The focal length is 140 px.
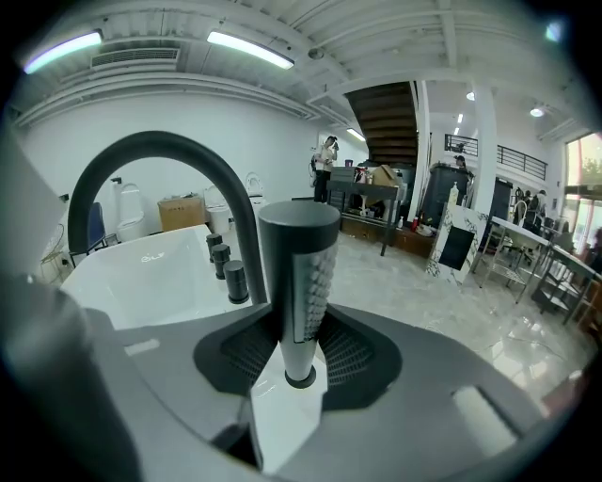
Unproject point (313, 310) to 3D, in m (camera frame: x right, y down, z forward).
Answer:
(0.007, 0.038, 0.069)

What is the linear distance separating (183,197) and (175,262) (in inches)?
71.25

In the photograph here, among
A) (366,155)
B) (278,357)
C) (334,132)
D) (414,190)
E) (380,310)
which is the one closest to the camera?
(278,357)

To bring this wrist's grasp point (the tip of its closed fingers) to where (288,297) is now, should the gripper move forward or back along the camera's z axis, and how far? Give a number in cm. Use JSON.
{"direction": "back", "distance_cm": 4.2}

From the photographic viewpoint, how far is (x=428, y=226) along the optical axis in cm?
165.0

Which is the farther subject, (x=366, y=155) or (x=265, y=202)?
(x=366, y=155)

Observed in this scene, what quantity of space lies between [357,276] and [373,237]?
118.7 cm

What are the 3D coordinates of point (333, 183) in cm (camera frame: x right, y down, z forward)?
(49.4, -79.8, 198.8)

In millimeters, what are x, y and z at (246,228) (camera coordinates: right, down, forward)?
(-57, -10, 148)

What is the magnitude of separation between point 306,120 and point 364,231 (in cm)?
337.4

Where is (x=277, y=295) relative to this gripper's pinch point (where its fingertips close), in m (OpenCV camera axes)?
(-0.004, -0.024, -0.040)

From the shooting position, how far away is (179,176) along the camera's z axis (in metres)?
1.921

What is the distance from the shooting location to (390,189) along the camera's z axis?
4.684ft

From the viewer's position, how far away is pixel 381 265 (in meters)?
1.489

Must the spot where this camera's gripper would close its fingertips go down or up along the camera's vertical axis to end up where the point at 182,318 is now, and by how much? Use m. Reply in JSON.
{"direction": "down", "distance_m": 0.404}

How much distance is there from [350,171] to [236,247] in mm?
2280

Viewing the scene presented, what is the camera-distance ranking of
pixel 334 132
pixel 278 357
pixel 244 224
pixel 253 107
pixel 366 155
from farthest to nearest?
1. pixel 366 155
2. pixel 334 132
3. pixel 253 107
4. pixel 278 357
5. pixel 244 224

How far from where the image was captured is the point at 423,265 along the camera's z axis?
1437mm

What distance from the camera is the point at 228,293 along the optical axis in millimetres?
300

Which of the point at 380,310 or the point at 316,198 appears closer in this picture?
the point at 380,310

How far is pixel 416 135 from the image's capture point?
2.177 meters

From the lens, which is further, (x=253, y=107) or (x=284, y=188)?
(x=284, y=188)

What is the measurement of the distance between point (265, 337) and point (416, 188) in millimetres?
2585

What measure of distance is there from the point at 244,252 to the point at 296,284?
0.118m

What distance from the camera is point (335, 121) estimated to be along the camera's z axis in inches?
139.60

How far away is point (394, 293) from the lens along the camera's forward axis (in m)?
1.062

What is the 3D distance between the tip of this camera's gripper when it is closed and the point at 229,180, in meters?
0.126
